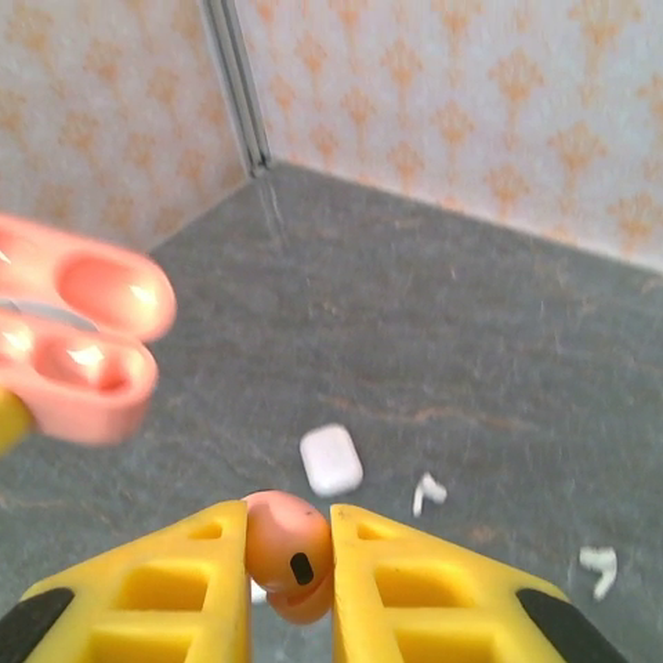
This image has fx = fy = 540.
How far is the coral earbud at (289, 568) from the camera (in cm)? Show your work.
Real size: about 2.1 cm
Edge pixels: (288, 493), (291, 621)
Apparent size = sqrt((291 - 288)^2 + (621 - 493)^2) = 128 px
Depth = focal length * real size / apparent size = 540 * 2.1 / 128 = 8.9 cm
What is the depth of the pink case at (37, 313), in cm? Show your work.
Real size: about 4.0 cm
Edge pixels: (11, 391), (64, 234)
Apparent size = sqrt((64 - 11)^2 + (391 - 234)^2) = 166 px
Depth = focal length * real size / apparent size = 540 * 4.0 / 166 = 13.0 cm
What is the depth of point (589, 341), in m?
0.496
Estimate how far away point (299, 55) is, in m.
0.734
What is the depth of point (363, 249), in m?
0.658
